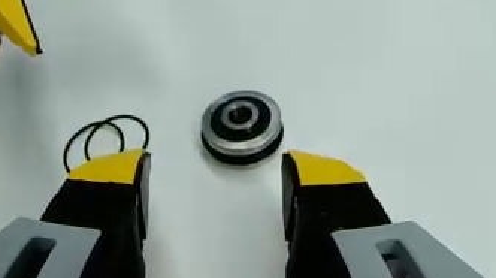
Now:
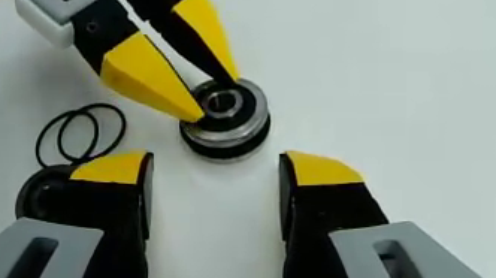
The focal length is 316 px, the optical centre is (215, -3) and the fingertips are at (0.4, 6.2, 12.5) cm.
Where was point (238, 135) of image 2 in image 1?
[254, 145]
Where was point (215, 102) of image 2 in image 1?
[234, 114]
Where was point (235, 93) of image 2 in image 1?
[251, 105]
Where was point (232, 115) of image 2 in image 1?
[249, 127]
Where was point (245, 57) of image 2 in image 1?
[258, 68]
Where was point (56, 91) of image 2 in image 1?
[78, 103]
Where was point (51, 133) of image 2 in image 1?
[77, 144]
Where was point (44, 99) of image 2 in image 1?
[67, 110]
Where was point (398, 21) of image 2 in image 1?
[401, 32]
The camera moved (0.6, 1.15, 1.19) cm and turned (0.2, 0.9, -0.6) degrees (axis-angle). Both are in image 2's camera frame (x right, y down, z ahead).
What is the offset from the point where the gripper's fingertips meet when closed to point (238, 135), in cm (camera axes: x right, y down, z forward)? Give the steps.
Match in image 1: (254, 145)
Lens distortion: too large to triangulate
Depth ≈ 12.4 cm
Right of the camera ≈ 0.9 cm
Down from the camera ≈ 5.8 cm
Offset = (right, down, depth) - fingertips = (0.9, 5.8, 12.4) - (0.4, 6.2, 12.5) = (0.5, -0.4, -0.1) cm
Is that point where the fingertips would close? yes
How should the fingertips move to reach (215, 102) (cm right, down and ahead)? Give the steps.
Match in image 1: (234, 114)
Lens distortion: too large to triangulate
Depth ≈ 14.0 cm
Right of the camera = (x - centre x) * depth / focal length = (215 - 215) * 14.0 / 316 = 0.0 cm
Down from the camera = (y - centre y) * depth / focal length = (102 - (-3)) * 14.0 / 316 = 4.7 cm
Offset = (right, down, depth) - fingertips = (0.0, 4.7, 14.0) - (0.4, 6.2, 12.5) = (-0.4, -1.5, 1.5) cm
Is that point where the fingertips would close? maybe
